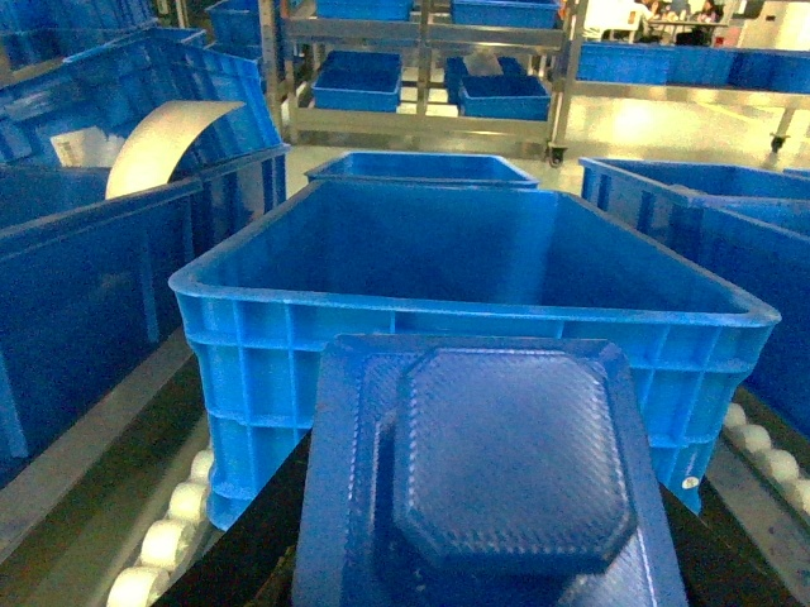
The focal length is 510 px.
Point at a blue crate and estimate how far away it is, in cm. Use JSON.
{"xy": [243, 297], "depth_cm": 24.3}
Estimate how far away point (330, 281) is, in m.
0.669
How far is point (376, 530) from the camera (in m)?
0.059
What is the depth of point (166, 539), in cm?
31.7
